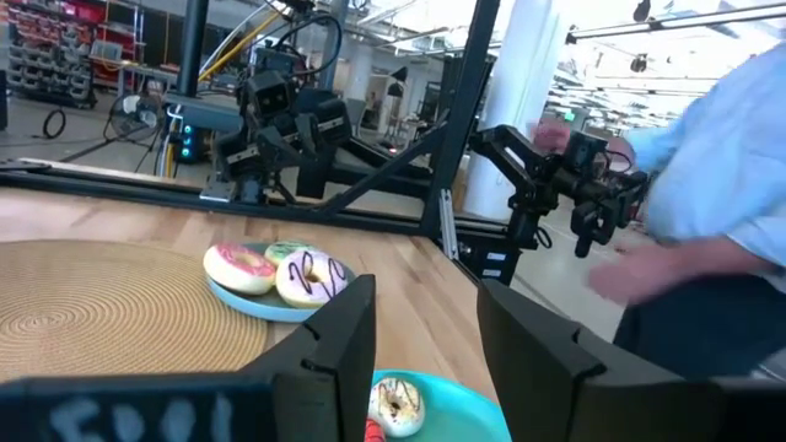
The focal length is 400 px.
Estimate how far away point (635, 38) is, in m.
3.587
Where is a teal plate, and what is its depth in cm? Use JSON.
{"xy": [464, 418], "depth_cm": 27.5}
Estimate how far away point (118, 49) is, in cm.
316.3
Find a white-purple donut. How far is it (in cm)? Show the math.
Position in the image: (310, 274)
Edge pixels: (284, 298), (332, 258)
Apparent span = sqrt((332 - 284)^2 + (298 - 258)^2) = 62 px
Real span ≈ 6.4 cm
Depth = focal length * real span / apparent span = 400 * 6.4 / 62 = 41.3 cm
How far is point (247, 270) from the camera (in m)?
0.378
